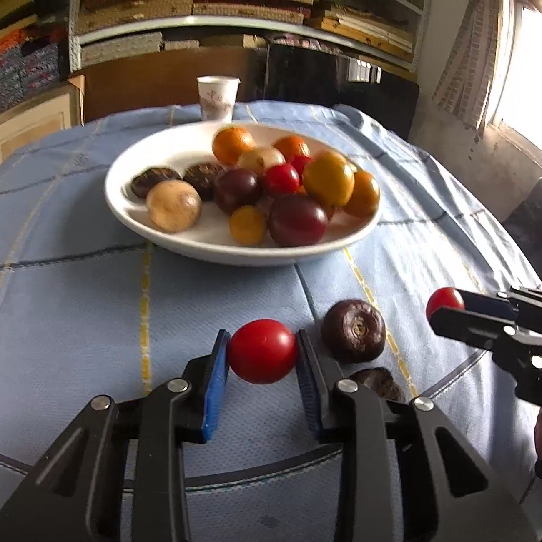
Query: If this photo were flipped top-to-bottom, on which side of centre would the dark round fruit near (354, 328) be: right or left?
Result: Right
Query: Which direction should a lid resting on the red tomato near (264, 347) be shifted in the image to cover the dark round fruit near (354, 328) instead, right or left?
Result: Right
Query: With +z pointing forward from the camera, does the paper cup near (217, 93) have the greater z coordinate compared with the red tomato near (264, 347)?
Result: Yes
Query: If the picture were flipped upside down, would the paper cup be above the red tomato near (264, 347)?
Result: No
